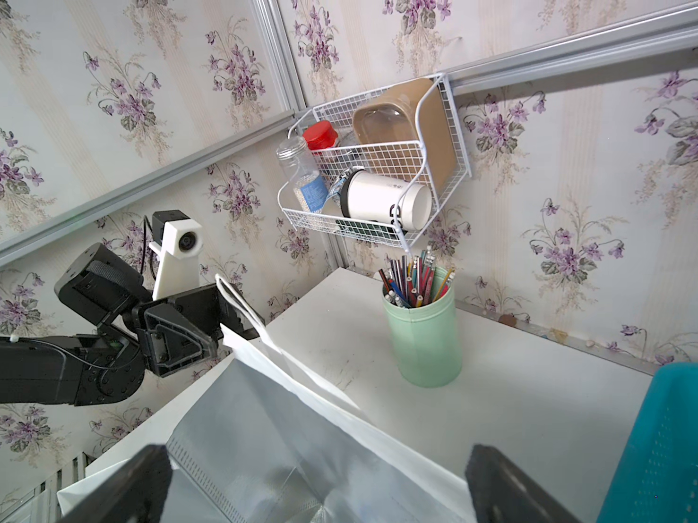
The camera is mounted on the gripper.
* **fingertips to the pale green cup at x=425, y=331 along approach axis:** 0.315 m
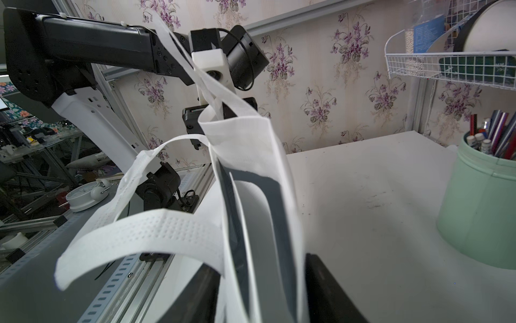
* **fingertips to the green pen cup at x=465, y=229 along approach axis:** 0.133 m
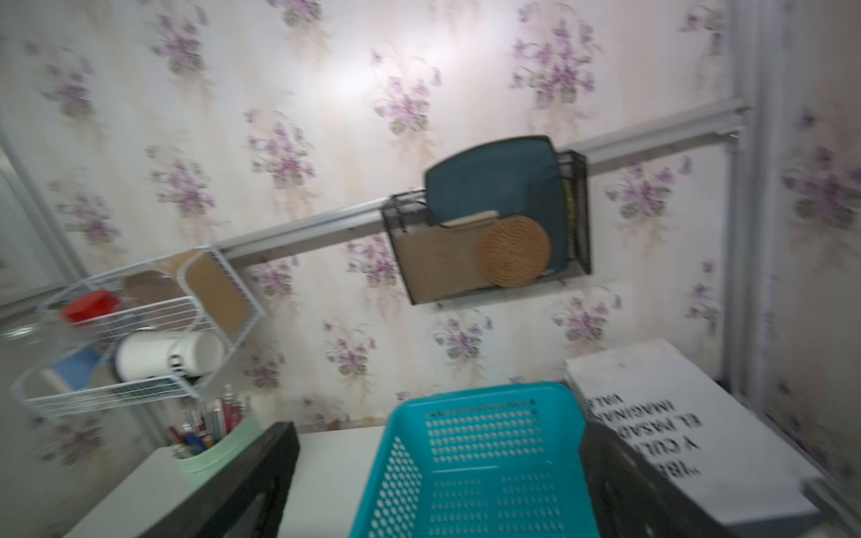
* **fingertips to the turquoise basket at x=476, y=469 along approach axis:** 0.218 m
